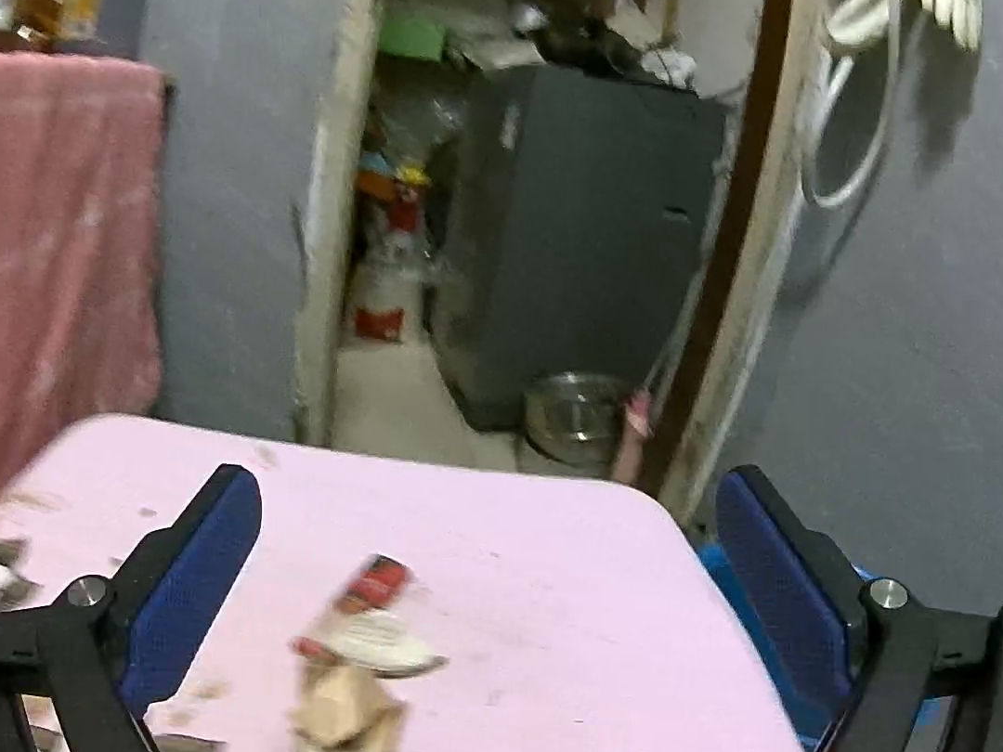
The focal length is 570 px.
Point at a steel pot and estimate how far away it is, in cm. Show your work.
Location: (573, 410)
Opposite edges: (523, 410), (621, 431)
Apparent span = √((621 - 523)² + (431 - 410)²) = 100 px
Physical span ≈ 20.6 cm
Distance from the camera = focal length · physical span / apparent span = 570 · 20.6 / 100 = 117.4 cm
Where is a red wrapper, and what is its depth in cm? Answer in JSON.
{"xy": [378, 584], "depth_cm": 27.0}
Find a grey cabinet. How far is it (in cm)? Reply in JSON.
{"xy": [573, 243], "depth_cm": 121.4}
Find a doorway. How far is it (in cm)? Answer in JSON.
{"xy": [554, 150], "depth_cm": 112.8}
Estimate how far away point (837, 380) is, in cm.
83.0
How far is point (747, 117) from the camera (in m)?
0.919
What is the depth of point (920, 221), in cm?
67.3
